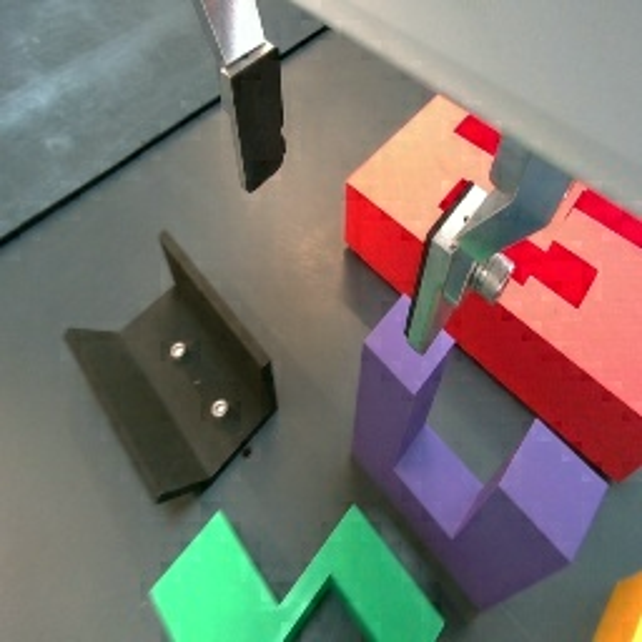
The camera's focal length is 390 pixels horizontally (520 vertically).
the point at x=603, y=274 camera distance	10 inches
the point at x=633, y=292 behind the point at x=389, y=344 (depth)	3 inches
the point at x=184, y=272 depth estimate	11 inches
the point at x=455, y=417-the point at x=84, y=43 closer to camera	the point at x=455, y=417
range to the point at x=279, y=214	14 inches
